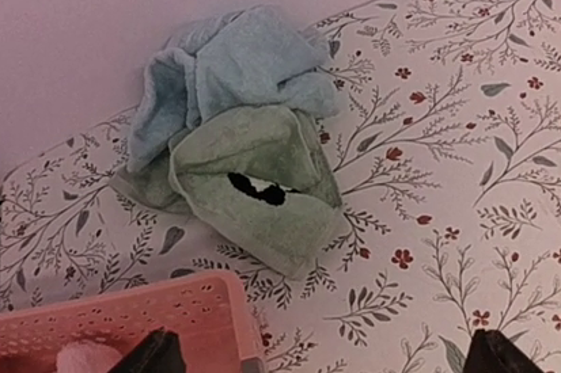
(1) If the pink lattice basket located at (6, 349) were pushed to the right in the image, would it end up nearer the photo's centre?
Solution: yes
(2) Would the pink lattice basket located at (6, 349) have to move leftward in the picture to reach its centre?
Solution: no
